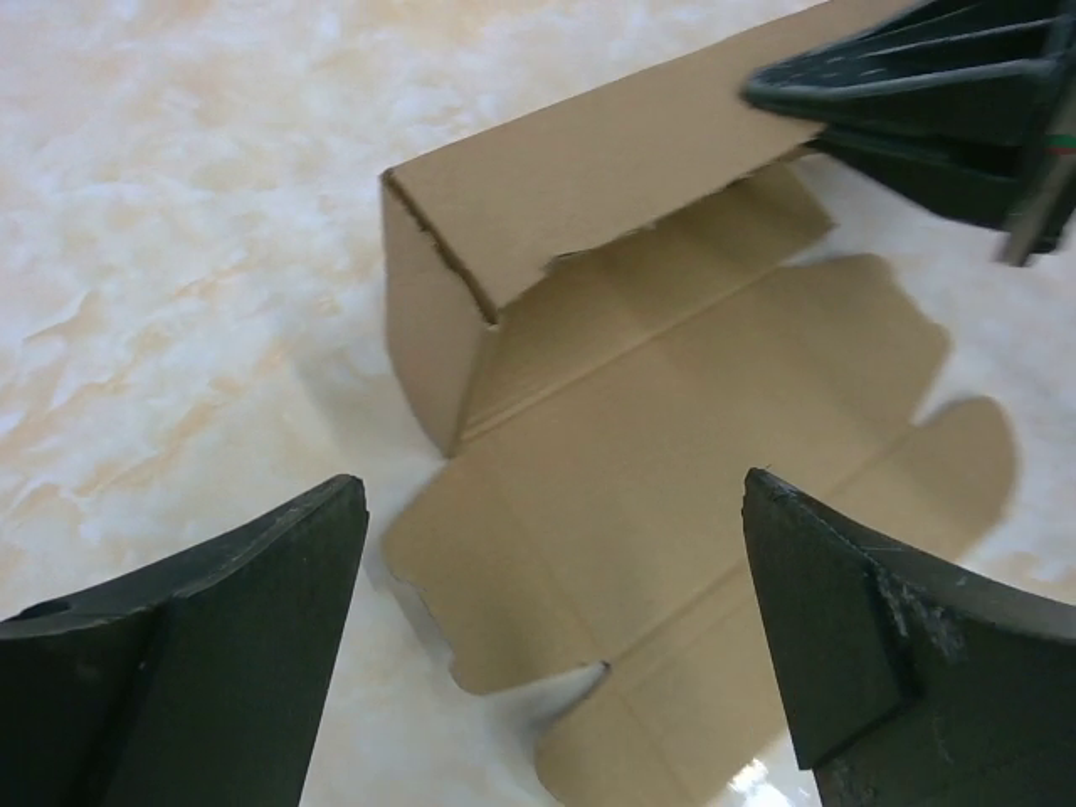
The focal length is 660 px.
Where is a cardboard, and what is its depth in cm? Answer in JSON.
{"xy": [611, 348], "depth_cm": 26.5}
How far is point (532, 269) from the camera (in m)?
0.154
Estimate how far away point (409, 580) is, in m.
0.214
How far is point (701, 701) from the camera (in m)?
0.217
